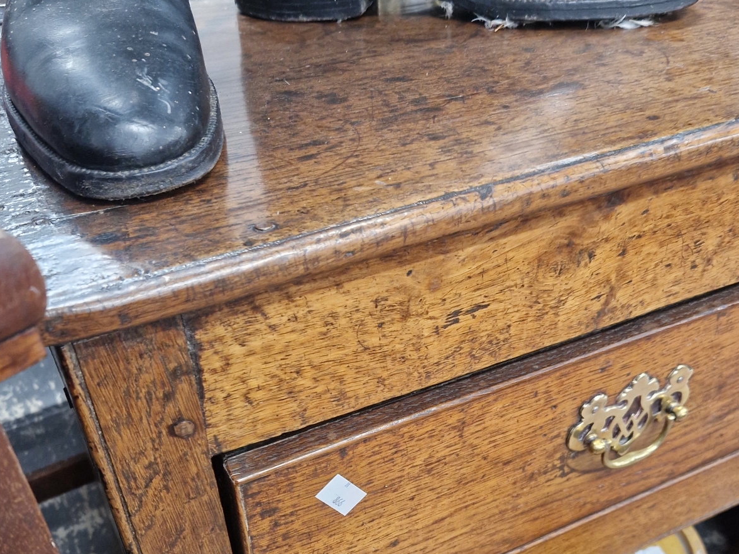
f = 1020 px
Q: how big is the boot toe located at x=114, y=112 lengthwise
(A) 17.8 cm
(B) 34.1 cm
(C) 9.3 cm
(D) 65.3 cm
A: C
Q: In this picture, how far from the camera is the boot toe located at x=114, y=112?
(A) 48.0 cm
(B) 101.0 cm
A: A
